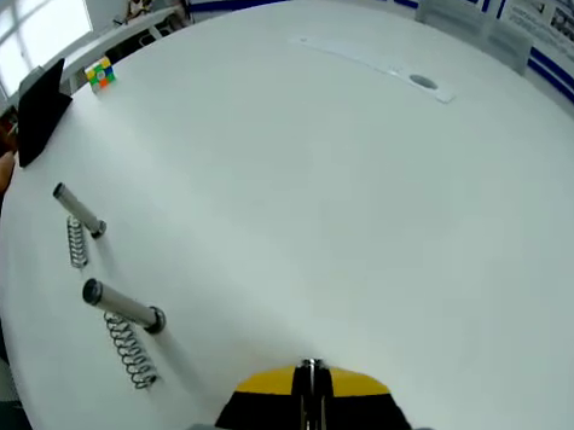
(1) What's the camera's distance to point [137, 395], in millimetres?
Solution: That's 103 millimetres.
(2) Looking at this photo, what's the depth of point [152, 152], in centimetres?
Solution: It's 21.5 centimetres away.
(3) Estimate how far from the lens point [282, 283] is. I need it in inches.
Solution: I'd say 5.5 inches.
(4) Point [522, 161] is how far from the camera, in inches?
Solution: I'd estimate 7.8 inches.
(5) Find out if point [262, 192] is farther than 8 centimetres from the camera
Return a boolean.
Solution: true
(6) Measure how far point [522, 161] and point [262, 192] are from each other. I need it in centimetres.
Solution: About 29.5 centimetres.
